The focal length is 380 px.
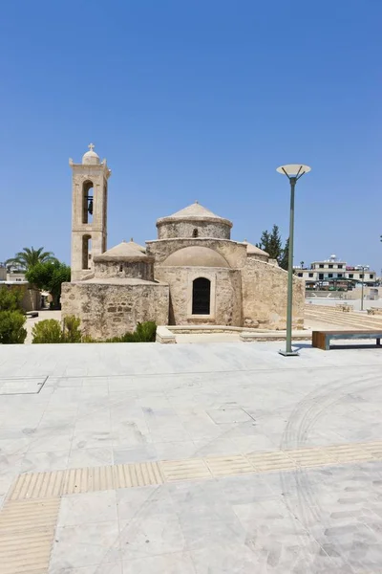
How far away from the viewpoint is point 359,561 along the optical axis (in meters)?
2.30

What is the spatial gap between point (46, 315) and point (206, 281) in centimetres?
1488

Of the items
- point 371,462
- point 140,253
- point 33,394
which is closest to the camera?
point 371,462

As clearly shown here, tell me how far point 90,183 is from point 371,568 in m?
25.9

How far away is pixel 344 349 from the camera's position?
9125mm

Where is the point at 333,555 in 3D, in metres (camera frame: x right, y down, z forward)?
(0.88, 1.65, 2.34)

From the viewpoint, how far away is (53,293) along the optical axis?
104 feet

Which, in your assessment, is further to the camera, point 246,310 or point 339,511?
point 246,310

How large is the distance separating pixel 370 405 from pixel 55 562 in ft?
14.1

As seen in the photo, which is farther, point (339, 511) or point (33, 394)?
point (33, 394)

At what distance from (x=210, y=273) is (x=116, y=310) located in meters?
4.25

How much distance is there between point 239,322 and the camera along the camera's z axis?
683 inches

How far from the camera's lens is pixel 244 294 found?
1741cm

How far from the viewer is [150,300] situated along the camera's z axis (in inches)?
595

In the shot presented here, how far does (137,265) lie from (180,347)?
25.4ft

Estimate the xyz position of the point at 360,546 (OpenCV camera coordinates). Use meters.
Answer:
(1.08, 1.66, 2.42)

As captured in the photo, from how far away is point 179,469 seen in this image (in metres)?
3.32

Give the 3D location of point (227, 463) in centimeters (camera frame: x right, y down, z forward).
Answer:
(33, 160, 344)

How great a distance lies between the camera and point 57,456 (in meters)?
3.51

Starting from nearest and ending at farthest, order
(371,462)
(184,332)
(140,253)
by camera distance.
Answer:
(371,462) → (184,332) → (140,253)

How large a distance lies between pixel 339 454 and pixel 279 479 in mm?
829

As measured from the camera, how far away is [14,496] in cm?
288

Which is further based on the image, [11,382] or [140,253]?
[140,253]
